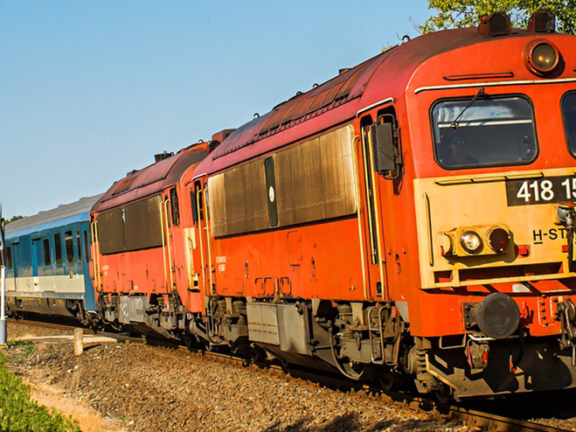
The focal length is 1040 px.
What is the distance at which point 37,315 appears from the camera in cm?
4130

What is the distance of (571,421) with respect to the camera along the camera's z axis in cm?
1021

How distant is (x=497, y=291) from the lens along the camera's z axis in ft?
31.8

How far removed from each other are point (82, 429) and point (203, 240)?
5.44 m

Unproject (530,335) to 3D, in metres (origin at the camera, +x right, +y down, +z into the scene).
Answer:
(2.23, 1.09, 9.65)

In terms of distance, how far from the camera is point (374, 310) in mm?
11111

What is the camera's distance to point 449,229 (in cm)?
962

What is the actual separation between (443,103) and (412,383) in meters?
4.05

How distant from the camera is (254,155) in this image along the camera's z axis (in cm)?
1507

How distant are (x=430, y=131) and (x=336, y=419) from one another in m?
3.73

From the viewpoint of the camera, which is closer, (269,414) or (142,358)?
(269,414)

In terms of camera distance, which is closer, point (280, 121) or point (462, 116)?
point (462, 116)

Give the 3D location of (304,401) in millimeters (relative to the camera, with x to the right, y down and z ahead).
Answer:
(211, 2355, 13402)

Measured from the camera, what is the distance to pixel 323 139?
12.0m

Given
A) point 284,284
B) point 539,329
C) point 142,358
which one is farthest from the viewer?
point 142,358

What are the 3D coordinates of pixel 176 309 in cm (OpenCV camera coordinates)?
(-228, 189, 2134)

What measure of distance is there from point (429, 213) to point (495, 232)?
63cm

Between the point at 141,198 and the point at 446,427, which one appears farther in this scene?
the point at 141,198

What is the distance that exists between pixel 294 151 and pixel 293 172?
285mm

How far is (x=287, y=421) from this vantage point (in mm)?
12536

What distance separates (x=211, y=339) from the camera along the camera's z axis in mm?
19194

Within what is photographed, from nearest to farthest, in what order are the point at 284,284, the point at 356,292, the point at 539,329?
the point at 539,329 → the point at 356,292 → the point at 284,284

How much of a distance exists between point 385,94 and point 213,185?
765 centimetres
